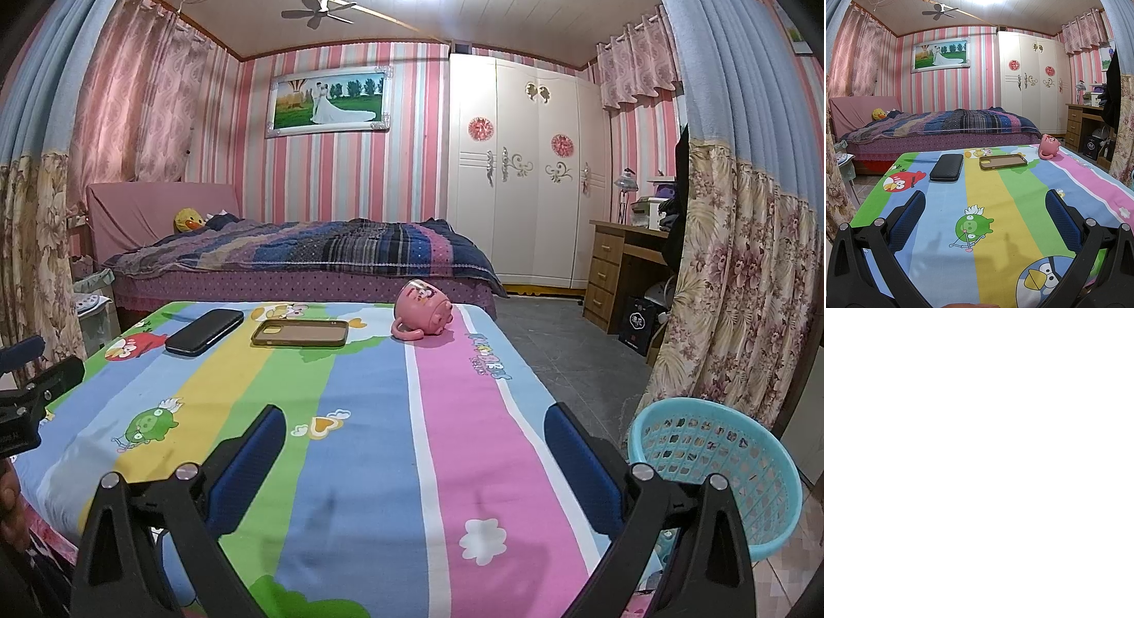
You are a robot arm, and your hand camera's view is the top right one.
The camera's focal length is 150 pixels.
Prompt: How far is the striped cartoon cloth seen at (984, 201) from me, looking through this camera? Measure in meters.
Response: 0.298 meters

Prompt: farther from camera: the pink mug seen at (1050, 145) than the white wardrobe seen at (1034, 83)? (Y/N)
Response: N

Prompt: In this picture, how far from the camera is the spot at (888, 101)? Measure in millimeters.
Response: 2463 millimeters

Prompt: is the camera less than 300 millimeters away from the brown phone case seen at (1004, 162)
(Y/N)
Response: N

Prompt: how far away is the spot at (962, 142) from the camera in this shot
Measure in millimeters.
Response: 1234 millimeters

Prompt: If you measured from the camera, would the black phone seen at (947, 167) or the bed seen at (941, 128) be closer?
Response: the black phone

